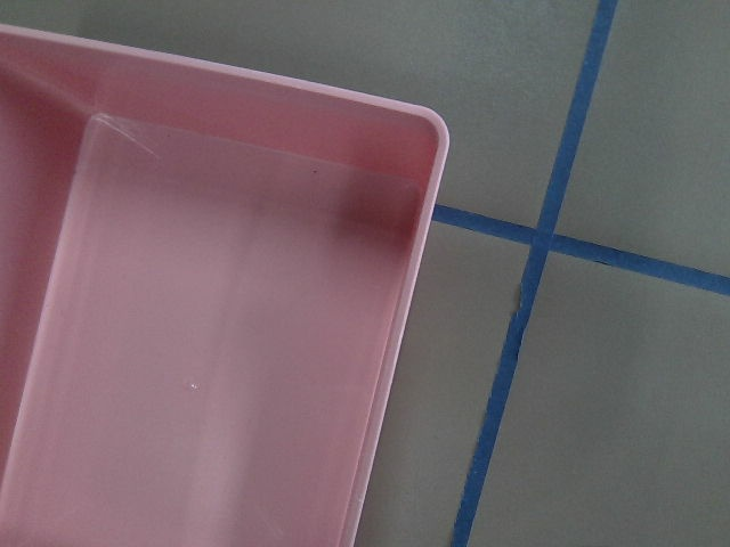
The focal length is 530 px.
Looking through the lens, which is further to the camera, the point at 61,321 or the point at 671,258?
the point at 61,321

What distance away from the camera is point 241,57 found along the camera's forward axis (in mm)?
334

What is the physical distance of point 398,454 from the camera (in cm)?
31.5

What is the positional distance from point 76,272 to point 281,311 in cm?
13.7

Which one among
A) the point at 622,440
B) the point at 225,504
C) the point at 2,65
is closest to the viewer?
the point at 2,65

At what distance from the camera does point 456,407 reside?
31.3 centimetres

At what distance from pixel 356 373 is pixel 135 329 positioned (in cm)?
14.3

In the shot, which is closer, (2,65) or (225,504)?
(2,65)

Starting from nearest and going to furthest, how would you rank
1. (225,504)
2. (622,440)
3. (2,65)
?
(2,65) < (622,440) < (225,504)

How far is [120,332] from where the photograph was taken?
33.4 centimetres

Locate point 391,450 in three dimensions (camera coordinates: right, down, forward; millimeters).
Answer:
(15, 107, 316)

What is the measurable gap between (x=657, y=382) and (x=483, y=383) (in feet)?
0.32

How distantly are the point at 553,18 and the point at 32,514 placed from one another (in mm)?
449

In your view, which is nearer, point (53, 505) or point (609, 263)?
point (609, 263)

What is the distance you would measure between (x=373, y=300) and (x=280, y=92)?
0.14 m

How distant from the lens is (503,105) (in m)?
0.31

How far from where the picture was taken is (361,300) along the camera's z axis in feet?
1.04

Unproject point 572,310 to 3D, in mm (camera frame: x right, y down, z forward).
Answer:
(120, 23, 307)

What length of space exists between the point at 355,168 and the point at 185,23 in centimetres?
14.8

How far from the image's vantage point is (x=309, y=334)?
0.32 meters

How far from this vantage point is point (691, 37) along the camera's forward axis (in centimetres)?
30.3

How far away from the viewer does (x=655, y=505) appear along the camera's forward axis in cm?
29.9

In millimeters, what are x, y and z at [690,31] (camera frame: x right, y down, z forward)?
(187, -139, 303)
